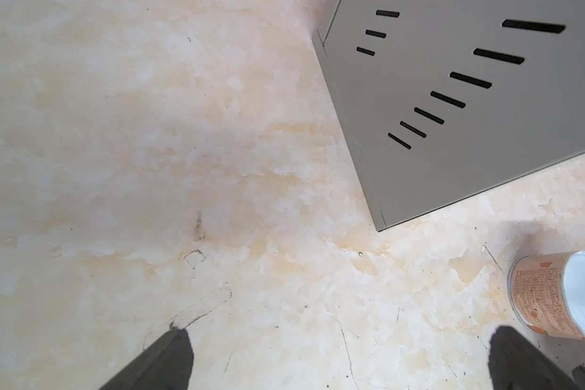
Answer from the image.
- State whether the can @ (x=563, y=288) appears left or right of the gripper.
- right
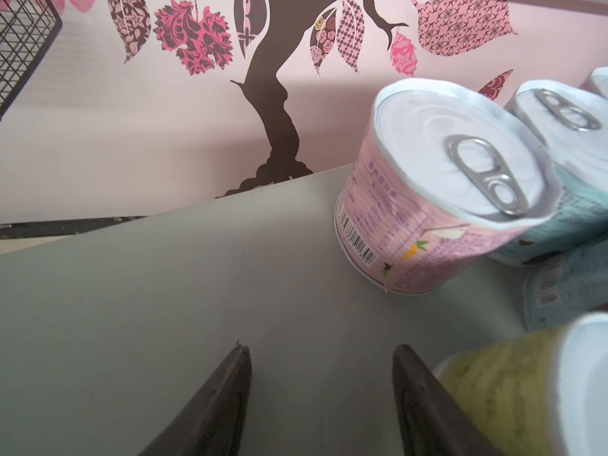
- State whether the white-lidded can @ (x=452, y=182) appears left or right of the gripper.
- right
